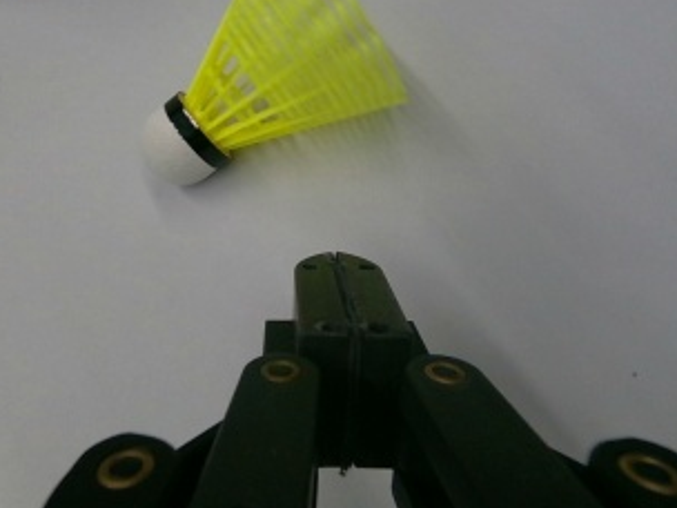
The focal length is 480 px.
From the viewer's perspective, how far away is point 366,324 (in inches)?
3.14

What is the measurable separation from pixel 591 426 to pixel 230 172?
0.13 m

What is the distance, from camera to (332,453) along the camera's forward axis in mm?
77

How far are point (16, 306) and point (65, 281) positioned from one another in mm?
19

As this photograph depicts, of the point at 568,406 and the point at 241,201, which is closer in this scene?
the point at 568,406

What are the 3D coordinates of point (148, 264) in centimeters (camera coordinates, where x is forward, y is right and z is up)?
(15.3, -6.3, -0.3)

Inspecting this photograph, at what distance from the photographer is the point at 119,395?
0.452 feet

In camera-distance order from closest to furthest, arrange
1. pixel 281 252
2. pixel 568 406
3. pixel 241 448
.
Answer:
pixel 241 448
pixel 568 406
pixel 281 252

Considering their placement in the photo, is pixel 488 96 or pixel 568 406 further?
pixel 488 96

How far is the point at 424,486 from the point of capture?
0.07 metres

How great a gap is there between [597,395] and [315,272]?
0.270 feet

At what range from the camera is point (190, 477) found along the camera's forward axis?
5.8 centimetres

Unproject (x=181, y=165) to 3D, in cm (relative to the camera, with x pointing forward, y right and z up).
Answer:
(15.7, -5.3, 2.9)

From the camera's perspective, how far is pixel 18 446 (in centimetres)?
13.4

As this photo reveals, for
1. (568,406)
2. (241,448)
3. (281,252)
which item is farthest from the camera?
(281,252)

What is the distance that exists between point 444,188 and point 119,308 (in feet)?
0.36

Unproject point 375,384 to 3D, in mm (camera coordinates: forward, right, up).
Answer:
(77, 6, -21)

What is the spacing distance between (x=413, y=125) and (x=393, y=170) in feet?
0.06

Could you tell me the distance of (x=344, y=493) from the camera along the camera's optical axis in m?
0.12

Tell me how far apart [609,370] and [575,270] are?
0.03 metres

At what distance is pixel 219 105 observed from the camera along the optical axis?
0.510 ft

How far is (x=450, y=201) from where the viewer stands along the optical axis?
0.15m

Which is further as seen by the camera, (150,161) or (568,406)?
(150,161)
